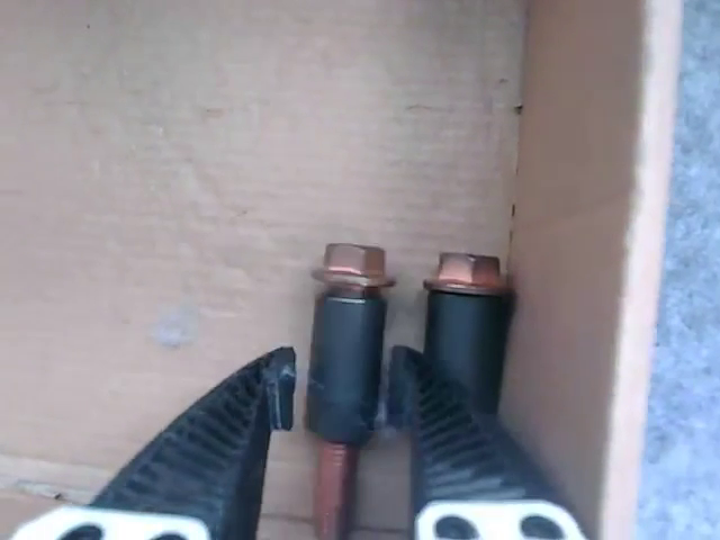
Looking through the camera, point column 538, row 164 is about 5 inches away.
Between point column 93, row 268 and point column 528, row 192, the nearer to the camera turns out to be point column 528, row 192.
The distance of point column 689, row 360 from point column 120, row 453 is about 6 inches.
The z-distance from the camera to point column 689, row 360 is 5 inches.
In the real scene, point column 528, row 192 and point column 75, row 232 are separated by 5 inches, point to point.
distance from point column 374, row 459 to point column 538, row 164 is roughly 4 inches
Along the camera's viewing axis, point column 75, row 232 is 6 inches out.
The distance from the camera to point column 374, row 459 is 6 inches.
